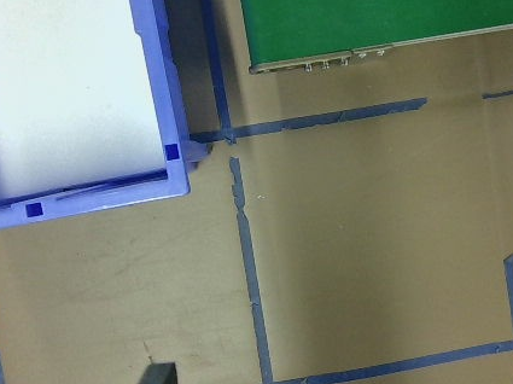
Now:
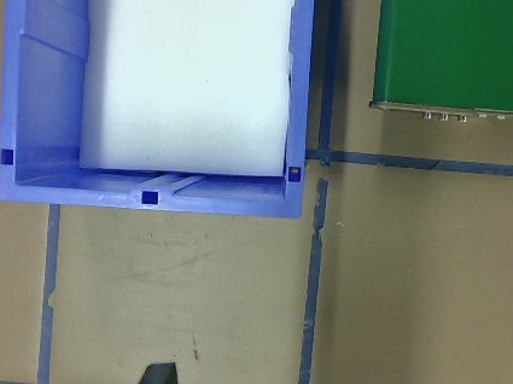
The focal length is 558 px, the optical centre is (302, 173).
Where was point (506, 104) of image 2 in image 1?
[382, 37]
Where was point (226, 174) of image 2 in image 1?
[131, 174]
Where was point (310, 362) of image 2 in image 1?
[266, 340]
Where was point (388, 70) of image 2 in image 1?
[256, 32]
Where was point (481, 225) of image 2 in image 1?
[399, 164]
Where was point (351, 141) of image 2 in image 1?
[252, 114]
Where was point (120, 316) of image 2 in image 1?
[67, 342]
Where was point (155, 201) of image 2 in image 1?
[40, 211]
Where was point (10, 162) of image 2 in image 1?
out of view
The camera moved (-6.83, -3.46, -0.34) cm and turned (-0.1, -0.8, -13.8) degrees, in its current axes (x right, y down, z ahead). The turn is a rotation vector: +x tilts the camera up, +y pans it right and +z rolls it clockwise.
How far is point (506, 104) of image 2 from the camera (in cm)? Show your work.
Match in image 1: (382, 37)
Lens distortion: small
Without the rotation = (382, 37) rotated by (0.1, 0.8, 13.8) degrees = (420, 60)
Parallax in x = 420 − 506 = -86 px
Pixels from centre = 420 − 302 = 118 px
Depth = (focal length × move right − pixels from centre × move ahead) ÷ parallax = (558 × (-6.83) − 118 × (-0.34)) ÷ (-86) = (-3811.14 − (-40.12)) ÷ (-86) = -3771.02 ÷ (-86) = 43.8 cm
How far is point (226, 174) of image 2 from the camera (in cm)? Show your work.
Match in image 1: (131, 174)
Lens distortion: small
Without the rotation = (131, 174) rotated by (0.1, 0.8, 13.8) degrees = (144, 133)
Parallax in x = 144 − 226 = -82 px
Pixels from centre = 144 − 302 = -158 px
Depth = (focal length × move right − pixels from centre × move ahead) ÷ parallax = (558 × (-6.83) − (-158) × (-0.34)) ÷ (-82) = (-3811.14 − 53.72) ÷ (-82) = -3864.86 ÷ (-82) = 47.1 cm
